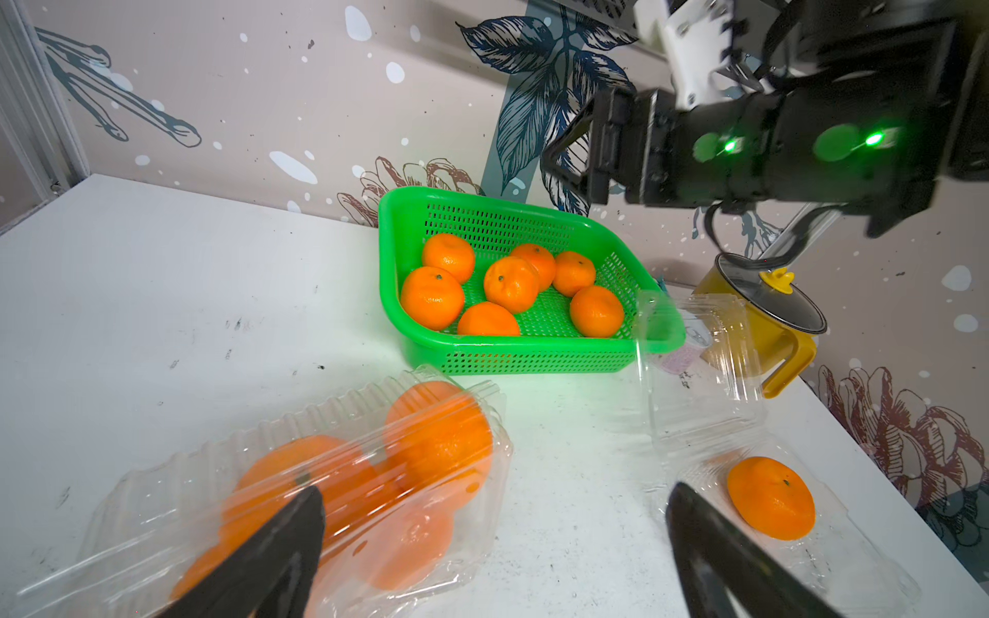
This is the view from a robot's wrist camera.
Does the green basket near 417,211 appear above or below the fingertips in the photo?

Above

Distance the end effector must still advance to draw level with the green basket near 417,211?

42.1 centimeters

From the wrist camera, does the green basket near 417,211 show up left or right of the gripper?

Left

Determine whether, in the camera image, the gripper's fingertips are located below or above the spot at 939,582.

Above

